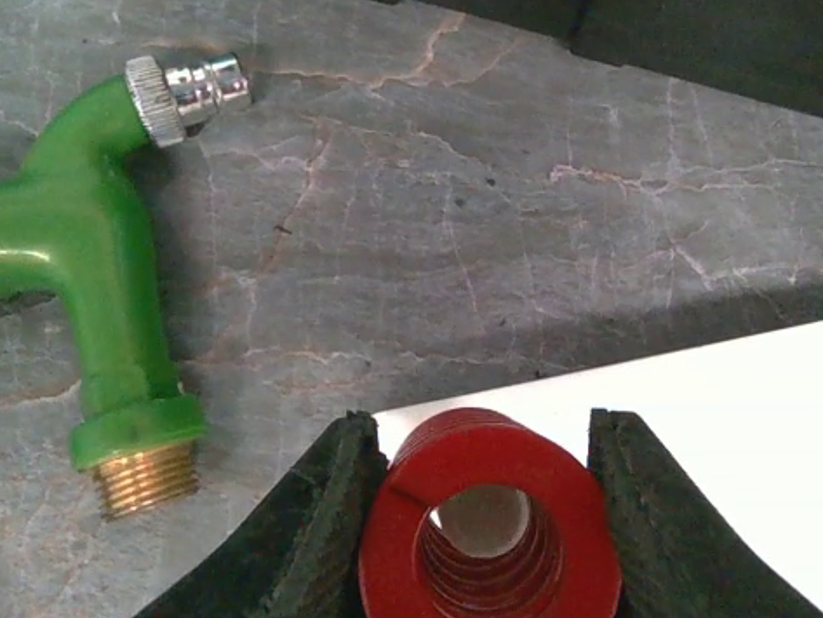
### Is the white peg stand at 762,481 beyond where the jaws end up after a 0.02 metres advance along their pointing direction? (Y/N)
Y.

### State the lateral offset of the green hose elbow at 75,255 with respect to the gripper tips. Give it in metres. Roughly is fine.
0.10 metres to the left.

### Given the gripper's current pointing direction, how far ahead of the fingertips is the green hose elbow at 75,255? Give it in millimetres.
63 millimetres.

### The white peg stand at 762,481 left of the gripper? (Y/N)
N.

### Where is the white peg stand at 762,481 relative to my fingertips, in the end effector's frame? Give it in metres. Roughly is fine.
0.06 metres to the right, 0.05 metres down and 0.05 metres forward.

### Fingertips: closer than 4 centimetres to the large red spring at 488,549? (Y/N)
Y.

